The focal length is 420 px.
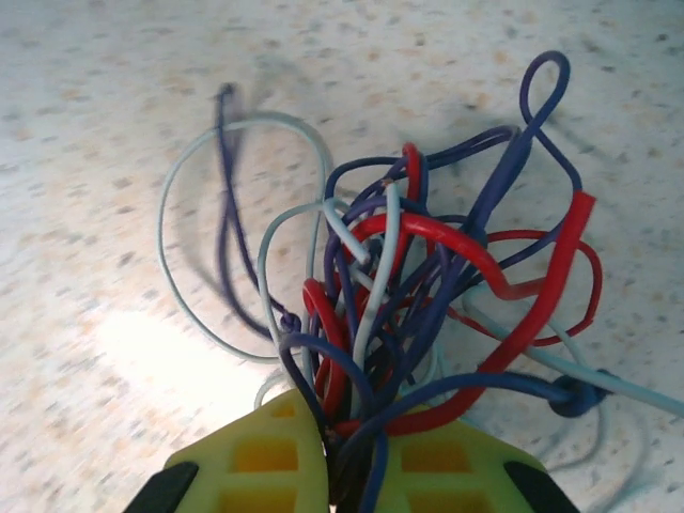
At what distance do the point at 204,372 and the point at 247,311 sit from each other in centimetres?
2.3

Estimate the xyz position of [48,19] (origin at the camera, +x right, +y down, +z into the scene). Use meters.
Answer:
(-0.084, -0.069, 0.118)

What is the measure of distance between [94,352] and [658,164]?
0.164 metres

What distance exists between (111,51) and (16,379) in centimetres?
10.4

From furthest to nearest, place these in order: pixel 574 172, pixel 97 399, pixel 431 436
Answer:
pixel 97 399 → pixel 574 172 → pixel 431 436

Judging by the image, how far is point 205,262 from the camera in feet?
0.391

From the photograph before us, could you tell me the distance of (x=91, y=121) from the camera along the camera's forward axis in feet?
0.391

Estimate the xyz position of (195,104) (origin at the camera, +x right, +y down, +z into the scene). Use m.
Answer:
(-0.041, -0.043, 0.115)

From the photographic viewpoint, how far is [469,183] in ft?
0.358

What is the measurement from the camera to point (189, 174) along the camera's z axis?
0.117 m

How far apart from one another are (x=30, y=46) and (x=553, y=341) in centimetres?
16.7

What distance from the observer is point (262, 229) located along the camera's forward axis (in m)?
0.116

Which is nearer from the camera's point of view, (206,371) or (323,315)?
(323,315)

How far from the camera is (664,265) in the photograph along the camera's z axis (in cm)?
10.6

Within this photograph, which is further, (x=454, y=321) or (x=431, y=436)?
(x=454, y=321)

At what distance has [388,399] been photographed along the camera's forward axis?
0.227ft

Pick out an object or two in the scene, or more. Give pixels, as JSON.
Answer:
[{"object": "cables", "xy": [428, 289]}]

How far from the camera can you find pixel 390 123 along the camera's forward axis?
110mm
